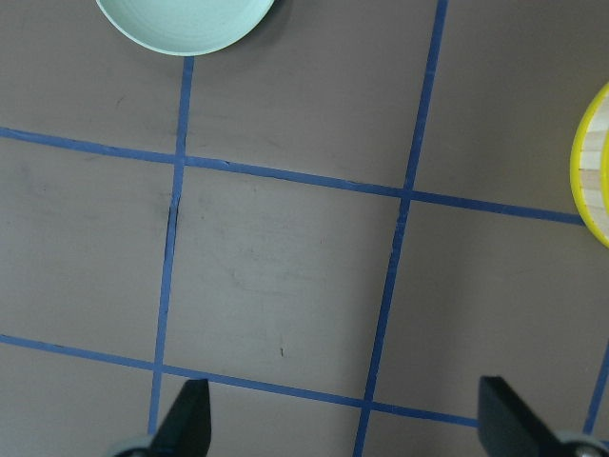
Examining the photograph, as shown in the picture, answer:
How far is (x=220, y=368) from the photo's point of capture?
0.498m

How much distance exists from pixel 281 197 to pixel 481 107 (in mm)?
220

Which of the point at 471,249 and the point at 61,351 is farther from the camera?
the point at 61,351

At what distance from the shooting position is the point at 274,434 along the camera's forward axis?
0.505 metres

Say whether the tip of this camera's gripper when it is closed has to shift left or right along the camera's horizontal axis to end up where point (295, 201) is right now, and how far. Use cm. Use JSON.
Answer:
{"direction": "left", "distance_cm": 2.6}

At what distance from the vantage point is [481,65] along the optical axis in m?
0.429

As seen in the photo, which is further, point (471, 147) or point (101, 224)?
point (101, 224)

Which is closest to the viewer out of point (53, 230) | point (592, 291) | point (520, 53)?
point (520, 53)

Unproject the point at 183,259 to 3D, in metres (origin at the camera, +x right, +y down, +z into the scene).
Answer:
(-0.137, 0.035, 0.482)

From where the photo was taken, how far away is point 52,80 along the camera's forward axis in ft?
1.519

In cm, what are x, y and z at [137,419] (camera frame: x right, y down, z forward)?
(-20.1, 22.5, 51.6)

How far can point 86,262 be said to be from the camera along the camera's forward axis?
491mm

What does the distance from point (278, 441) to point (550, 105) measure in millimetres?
462

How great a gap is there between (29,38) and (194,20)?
179mm

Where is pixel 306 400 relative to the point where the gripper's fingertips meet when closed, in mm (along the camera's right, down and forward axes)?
(-14, 136, 336)

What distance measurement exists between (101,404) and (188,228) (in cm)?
23.9

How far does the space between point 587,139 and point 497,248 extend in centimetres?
13.2

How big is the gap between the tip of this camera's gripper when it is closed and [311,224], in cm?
31.1

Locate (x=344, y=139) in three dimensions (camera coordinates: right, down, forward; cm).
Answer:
(3.7, -9.0, 45.0)

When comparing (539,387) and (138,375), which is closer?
(539,387)

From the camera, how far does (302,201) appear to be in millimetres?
463

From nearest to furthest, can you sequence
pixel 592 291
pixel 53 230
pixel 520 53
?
1. pixel 520 53
2. pixel 592 291
3. pixel 53 230

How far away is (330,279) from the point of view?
0.473 m

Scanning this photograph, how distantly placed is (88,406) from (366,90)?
0.477m

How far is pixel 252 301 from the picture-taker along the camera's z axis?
483mm

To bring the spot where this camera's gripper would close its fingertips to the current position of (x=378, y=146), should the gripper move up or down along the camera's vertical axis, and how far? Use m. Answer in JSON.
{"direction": "up", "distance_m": 0.142}

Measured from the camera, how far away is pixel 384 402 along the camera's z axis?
1.606 feet
